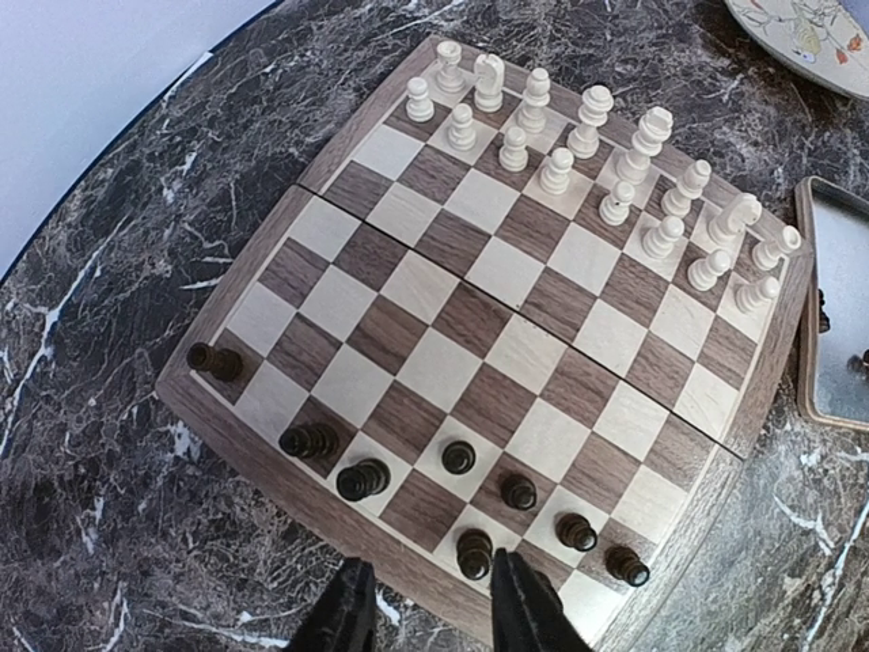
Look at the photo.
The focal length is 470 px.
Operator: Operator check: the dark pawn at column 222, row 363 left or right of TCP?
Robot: Looks like left.
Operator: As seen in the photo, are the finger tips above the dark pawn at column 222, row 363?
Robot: No.
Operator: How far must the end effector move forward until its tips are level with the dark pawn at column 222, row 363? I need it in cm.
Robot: I'd say 12.6 centimetres.
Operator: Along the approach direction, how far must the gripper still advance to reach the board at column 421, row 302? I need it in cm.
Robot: About 15.1 centimetres, forward only.
